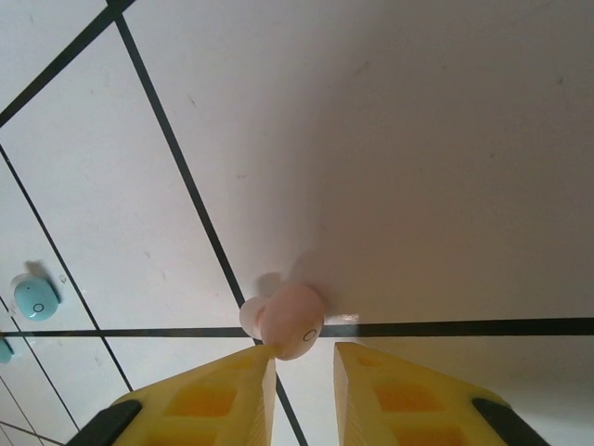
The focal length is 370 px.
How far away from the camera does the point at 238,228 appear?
0.340ft

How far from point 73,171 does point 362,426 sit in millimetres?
130

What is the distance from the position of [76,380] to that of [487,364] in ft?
0.740

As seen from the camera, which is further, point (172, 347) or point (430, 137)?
point (172, 347)

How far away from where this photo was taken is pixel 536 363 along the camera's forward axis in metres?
0.077

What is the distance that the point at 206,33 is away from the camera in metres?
0.085

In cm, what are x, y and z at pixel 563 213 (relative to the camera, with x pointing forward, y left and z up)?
(6.4, -4.7, 0.2)

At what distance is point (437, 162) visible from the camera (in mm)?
71

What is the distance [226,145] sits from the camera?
95 millimetres

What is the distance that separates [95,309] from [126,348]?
2.3 centimetres

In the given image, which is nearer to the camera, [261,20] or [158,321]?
[261,20]

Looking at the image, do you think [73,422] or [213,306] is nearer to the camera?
[213,306]

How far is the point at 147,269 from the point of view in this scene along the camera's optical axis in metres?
0.134

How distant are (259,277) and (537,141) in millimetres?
75

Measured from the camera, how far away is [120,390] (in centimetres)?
18.9

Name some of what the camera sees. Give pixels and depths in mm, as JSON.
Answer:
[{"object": "tiled table", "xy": [418, 139], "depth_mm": 72}, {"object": "loose pink earbud", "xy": [290, 321], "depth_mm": 94}]

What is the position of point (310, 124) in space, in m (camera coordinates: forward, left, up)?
(0.081, -0.003, 0.023)

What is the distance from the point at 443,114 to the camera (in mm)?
68
